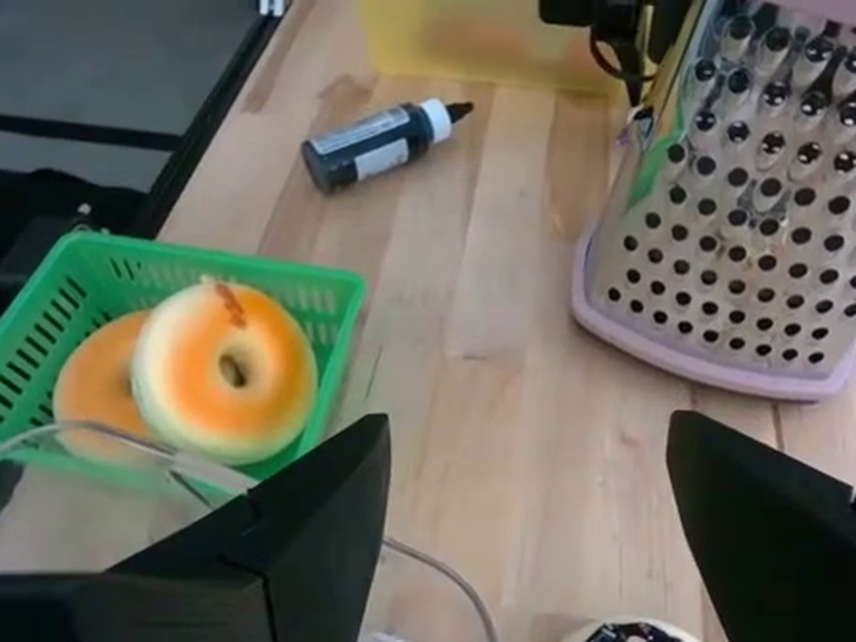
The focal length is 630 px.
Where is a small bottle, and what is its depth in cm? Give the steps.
Location: (387, 140)
Opposite edges: (381, 114), (400, 164)
Size in pixels = sqrt((400 - 381)^2 + (164 - 114)^2) = 53 px
Actual size: about 3.3 cm
Distance from the camera = focal length * actual size / size in pixels = 630 * 3.3 / 53 = 39.2 cm
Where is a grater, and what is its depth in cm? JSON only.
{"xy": [830, 108], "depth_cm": 19.9}
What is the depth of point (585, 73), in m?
0.46
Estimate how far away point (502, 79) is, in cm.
47.0
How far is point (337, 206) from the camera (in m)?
0.40
